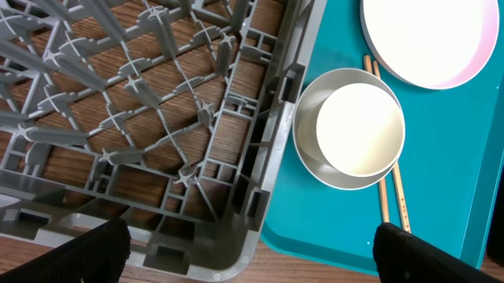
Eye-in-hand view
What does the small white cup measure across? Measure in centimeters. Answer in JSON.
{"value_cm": 8.0}
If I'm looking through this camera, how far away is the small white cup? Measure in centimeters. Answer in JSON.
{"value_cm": 20.9}
